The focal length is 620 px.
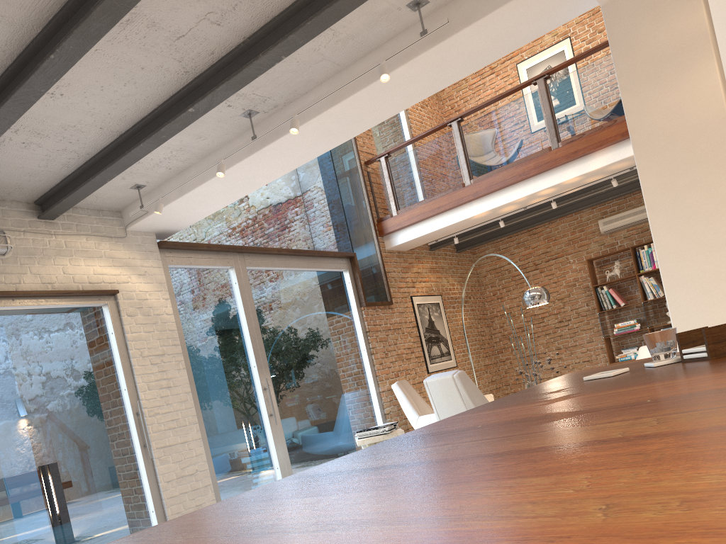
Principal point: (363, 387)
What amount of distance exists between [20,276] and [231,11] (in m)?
2.72

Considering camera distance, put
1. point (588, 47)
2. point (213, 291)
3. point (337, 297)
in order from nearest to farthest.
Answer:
point (213, 291), point (337, 297), point (588, 47)

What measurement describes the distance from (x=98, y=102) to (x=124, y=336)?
215 centimetres

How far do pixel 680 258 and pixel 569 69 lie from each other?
8.01 metres

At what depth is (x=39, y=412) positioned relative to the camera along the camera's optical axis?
474cm

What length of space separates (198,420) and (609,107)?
5.58m

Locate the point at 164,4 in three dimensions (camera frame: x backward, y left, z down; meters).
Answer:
(-2.96, 0.95, -1.84)

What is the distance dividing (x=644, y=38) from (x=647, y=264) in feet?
21.7

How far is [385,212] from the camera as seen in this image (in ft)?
28.7

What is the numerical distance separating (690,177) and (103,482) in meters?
4.63

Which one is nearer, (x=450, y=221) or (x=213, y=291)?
(x=213, y=291)

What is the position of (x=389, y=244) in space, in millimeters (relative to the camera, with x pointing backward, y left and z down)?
(-8814, -379, -2042)

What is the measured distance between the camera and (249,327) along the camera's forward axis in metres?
6.55

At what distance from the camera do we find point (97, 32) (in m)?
2.84

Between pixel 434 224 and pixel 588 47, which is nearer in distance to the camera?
pixel 434 224

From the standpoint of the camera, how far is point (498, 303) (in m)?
11.0

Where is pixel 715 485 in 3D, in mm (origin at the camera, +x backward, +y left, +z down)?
(-471, -269, 75)

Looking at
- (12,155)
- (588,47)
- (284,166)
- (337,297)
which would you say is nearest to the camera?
(12,155)

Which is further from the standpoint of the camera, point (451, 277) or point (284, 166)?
point (451, 277)

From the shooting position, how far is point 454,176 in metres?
8.07

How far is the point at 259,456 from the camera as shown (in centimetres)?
642

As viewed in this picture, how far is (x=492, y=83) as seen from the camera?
10545mm

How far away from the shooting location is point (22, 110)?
3331 mm
